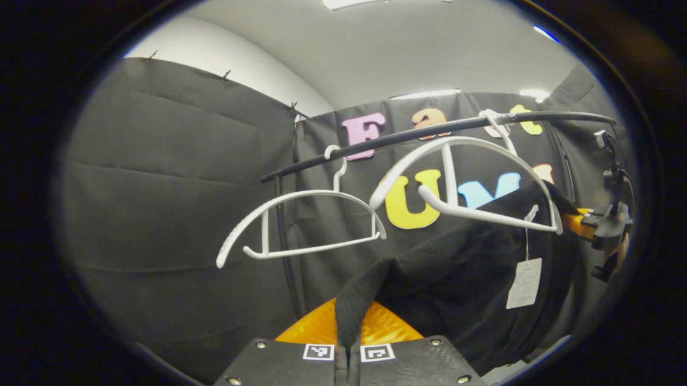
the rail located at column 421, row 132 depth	26 centimeters.
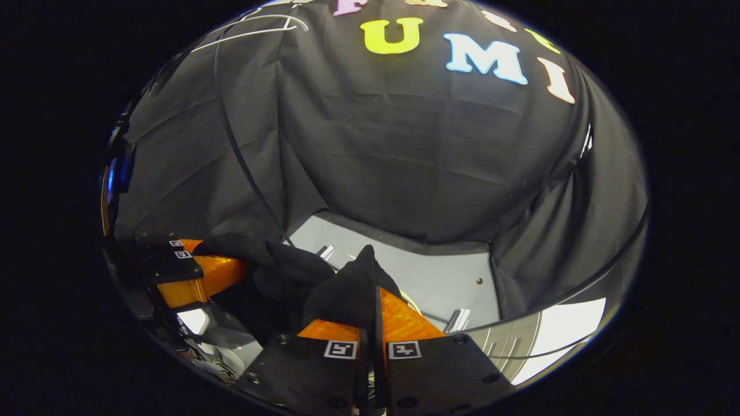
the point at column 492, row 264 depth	90 centimeters.
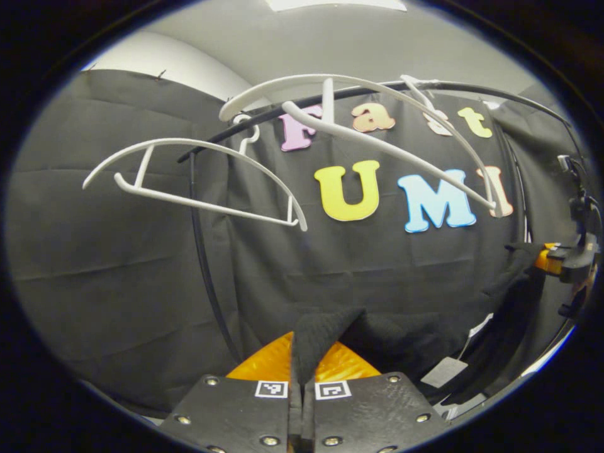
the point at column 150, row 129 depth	65 centimeters.
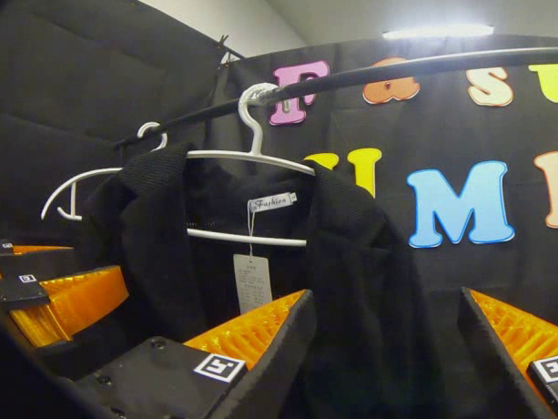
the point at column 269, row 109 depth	124 centimeters.
